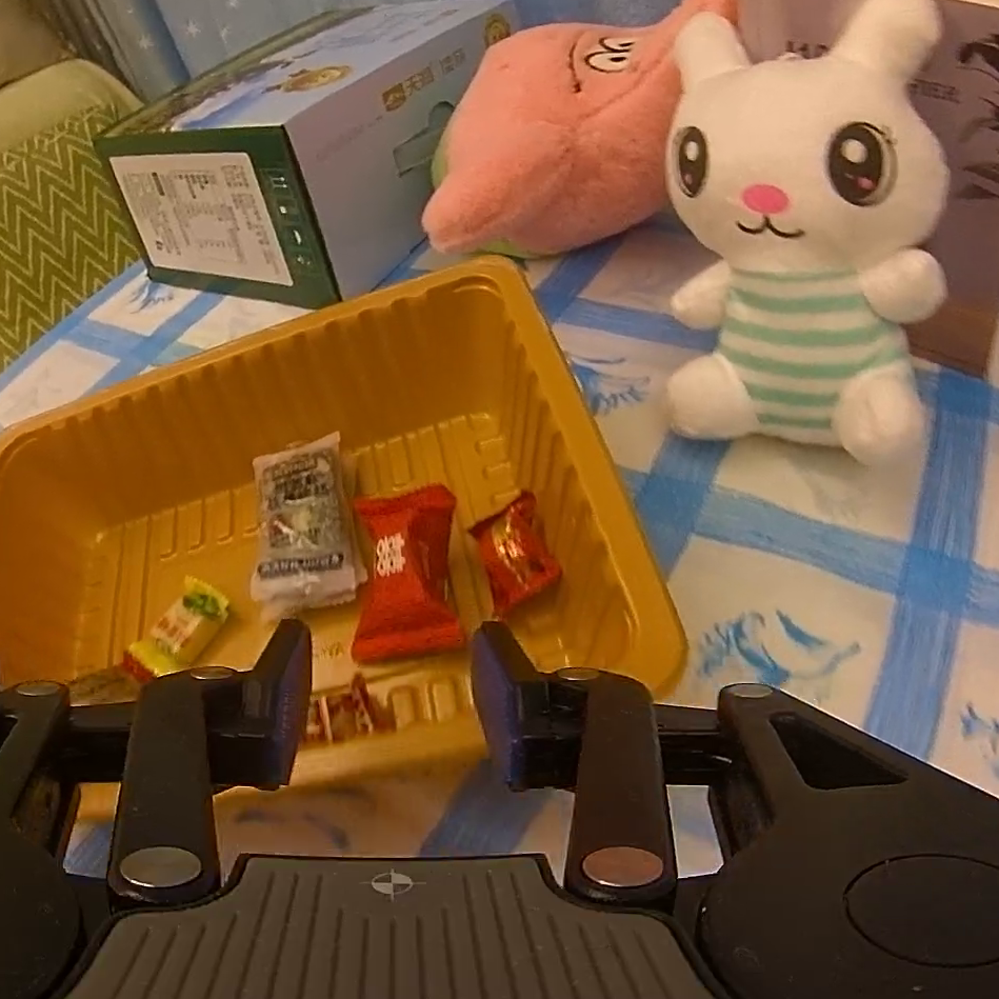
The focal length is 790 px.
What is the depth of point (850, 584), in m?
0.26
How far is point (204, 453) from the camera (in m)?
0.37
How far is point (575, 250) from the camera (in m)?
0.47
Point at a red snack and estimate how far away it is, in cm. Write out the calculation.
Position in the image: (406, 618)
Opposite edges: (398, 495), (408, 657)
Size in the image = sqrt((408 - 398)**2 + (657 - 495)**2) = 162 px
Actual size ~ 6.2 cm
Depth = focal length * actual size / size in the image = 790 * 6.2 / 162 = 30.2 cm
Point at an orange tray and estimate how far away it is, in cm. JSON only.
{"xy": [103, 500], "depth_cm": 38.4}
